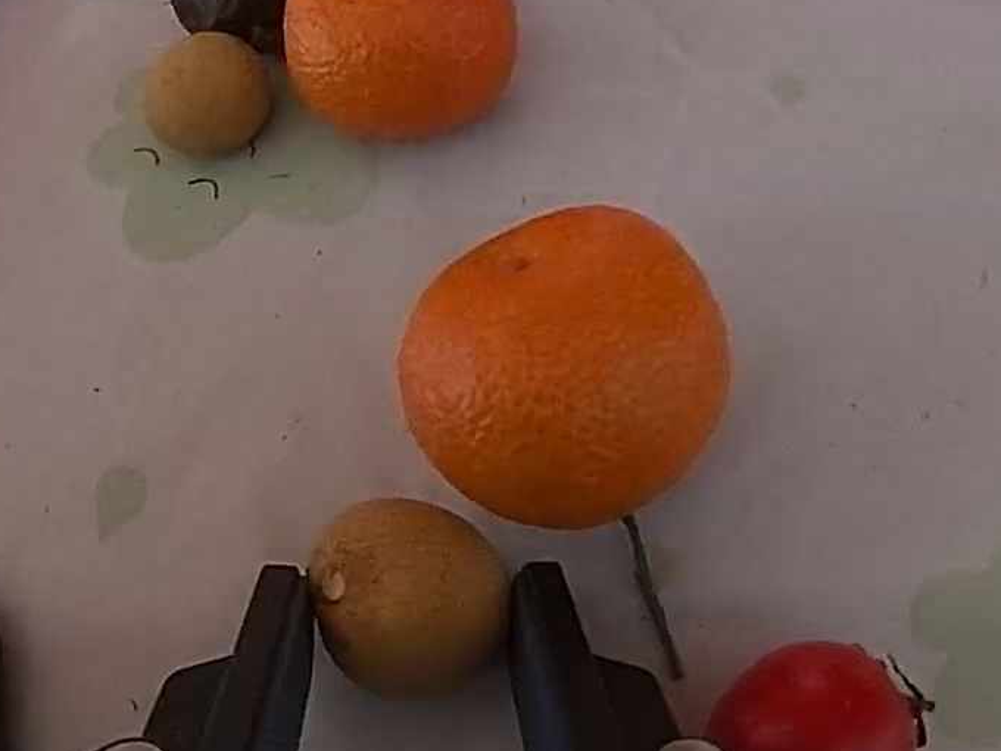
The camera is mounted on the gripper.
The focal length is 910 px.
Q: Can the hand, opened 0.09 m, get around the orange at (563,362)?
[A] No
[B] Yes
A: B
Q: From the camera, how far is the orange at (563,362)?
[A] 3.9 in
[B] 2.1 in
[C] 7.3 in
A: A
